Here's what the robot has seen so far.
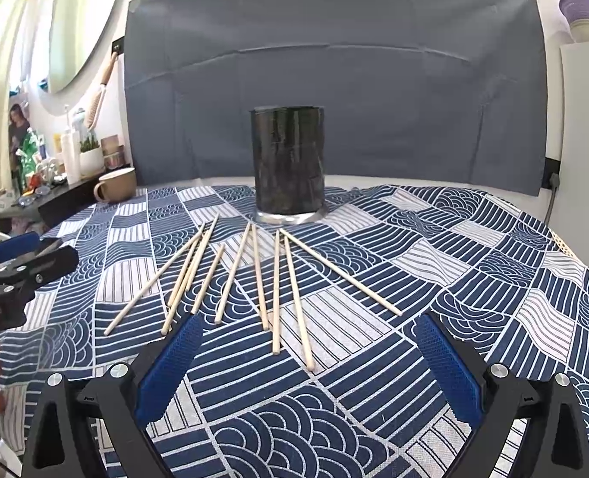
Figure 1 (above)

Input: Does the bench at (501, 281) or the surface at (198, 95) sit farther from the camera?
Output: the surface at (198, 95)
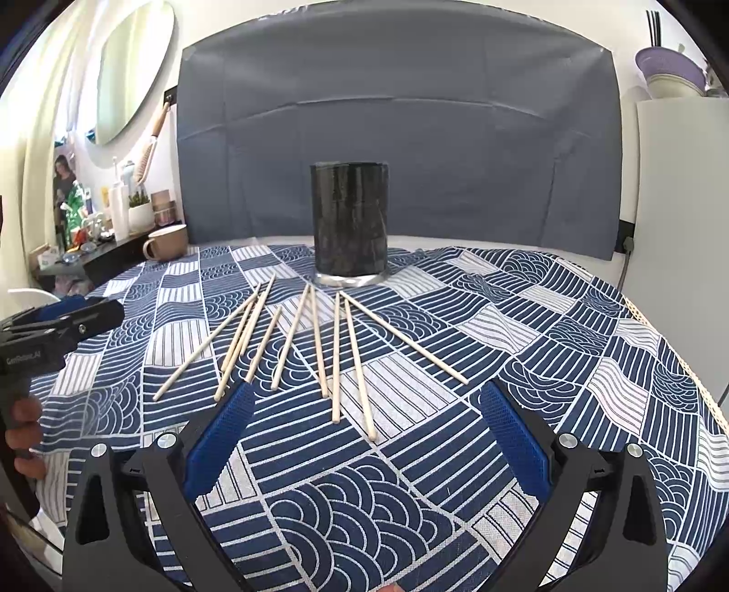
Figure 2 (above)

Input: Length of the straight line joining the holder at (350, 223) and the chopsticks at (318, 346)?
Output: 17.4 centimetres
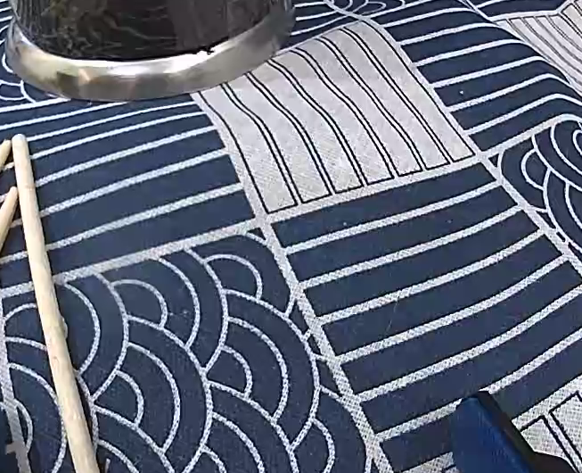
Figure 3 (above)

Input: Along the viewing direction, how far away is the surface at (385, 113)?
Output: 17.7 centimetres
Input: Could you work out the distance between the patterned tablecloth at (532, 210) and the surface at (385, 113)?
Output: 5.7 centimetres
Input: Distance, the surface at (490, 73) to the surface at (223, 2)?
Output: 10.2 centimetres
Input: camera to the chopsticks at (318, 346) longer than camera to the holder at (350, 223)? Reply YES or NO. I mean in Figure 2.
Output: NO
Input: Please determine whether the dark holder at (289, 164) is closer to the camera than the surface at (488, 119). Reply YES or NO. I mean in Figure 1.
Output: YES
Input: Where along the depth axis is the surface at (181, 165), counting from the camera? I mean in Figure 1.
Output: 65.3 centimetres
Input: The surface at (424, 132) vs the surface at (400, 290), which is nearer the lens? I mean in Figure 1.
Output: the surface at (400, 290)
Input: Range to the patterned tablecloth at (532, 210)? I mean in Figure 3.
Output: 15.8 centimetres
